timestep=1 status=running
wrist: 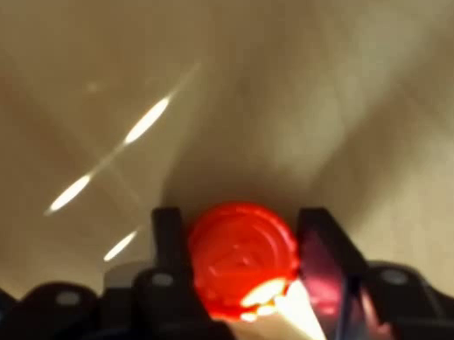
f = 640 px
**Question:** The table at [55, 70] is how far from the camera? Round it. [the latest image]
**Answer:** The table at [55, 70] sits about 6 in away.

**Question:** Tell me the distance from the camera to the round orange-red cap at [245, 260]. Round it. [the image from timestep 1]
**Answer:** The depth is 6 in.

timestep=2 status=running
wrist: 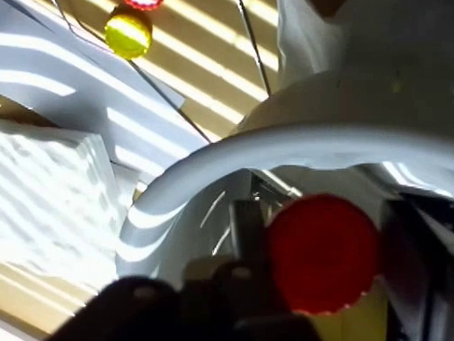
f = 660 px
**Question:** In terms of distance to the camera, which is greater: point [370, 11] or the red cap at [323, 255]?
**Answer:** Probably point [370, 11].

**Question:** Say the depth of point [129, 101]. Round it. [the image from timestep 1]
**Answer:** It's about 6 in away.

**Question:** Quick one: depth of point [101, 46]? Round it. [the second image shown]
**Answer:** Depth: 18 in.

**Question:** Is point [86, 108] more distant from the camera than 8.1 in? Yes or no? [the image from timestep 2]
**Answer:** yes

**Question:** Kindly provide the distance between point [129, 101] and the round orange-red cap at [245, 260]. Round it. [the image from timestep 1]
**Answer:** Somewhere around 2 in.

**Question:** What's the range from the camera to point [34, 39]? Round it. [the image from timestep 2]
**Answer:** Approximately 18 in.

